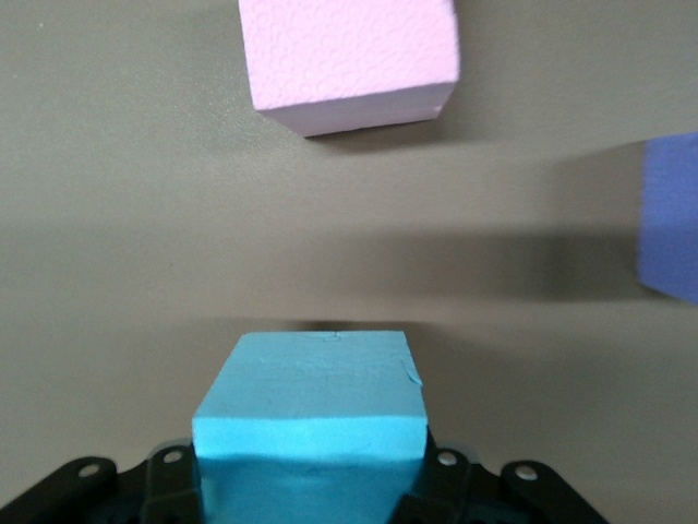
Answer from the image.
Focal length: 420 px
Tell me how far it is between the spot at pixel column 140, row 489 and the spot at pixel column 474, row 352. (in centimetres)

About 14.8 cm.

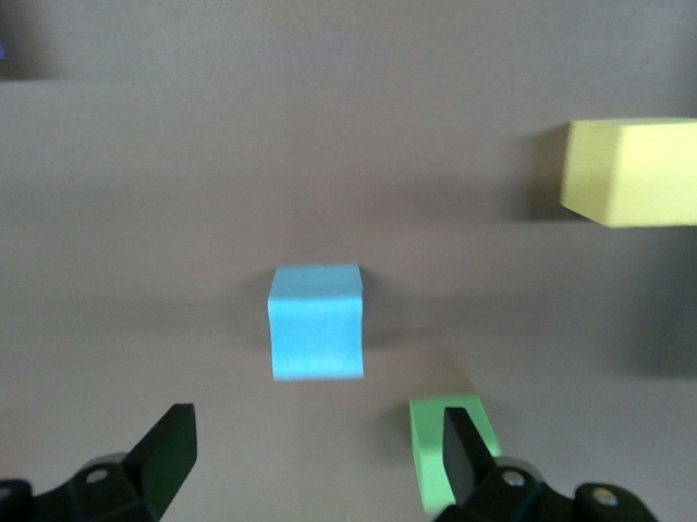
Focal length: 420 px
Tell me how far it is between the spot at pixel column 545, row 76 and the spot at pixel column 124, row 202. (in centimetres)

About 30.5 cm.

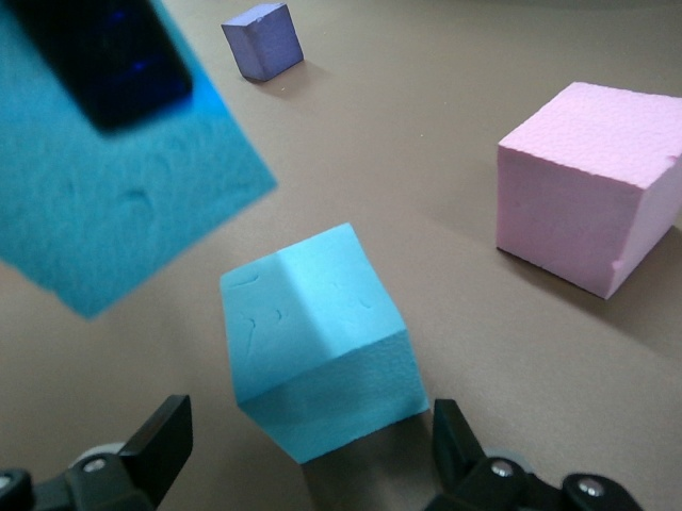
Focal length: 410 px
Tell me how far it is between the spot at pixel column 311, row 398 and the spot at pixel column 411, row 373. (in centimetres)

About 3.8 cm.

